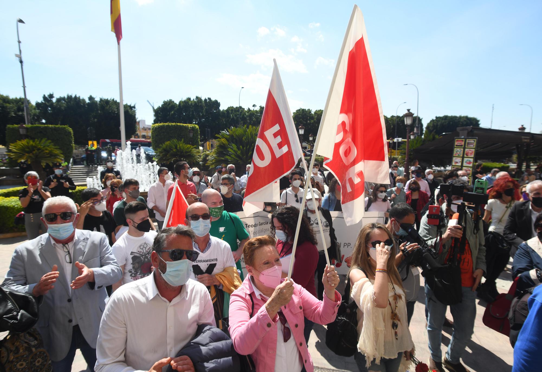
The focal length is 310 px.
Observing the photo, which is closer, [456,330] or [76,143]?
[456,330]

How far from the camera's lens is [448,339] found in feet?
12.5

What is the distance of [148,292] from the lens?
178cm

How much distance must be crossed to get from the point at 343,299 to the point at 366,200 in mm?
4184

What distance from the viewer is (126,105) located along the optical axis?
5344 centimetres

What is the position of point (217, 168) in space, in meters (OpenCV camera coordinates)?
(-2.27, -0.75, 13.07)

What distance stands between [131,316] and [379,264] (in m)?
1.61

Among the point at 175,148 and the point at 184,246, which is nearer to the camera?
the point at 184,246

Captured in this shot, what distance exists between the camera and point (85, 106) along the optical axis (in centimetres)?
5072

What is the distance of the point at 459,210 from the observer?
3072 millimetres

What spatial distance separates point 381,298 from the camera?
2094mm

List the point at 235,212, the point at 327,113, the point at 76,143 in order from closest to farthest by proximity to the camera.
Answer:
1. the point at 327,113
2. the point at 235,212
3. the point at 76,143

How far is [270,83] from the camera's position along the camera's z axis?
288cm

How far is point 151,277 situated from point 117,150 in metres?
25.8

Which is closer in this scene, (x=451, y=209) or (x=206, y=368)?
(x=206, y=368)

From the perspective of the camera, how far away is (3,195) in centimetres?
1036

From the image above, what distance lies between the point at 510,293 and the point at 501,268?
1.68 metres

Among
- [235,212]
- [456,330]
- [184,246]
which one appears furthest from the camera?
[235,212]

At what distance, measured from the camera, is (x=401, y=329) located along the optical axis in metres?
2.30

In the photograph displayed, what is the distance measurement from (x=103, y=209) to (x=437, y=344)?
4.44 metres

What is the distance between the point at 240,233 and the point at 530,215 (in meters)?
3.70

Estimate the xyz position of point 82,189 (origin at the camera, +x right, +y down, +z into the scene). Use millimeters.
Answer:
(-6961, 120, 11305)

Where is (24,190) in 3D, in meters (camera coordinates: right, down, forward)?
(-4.82, 0.08, 5.98)
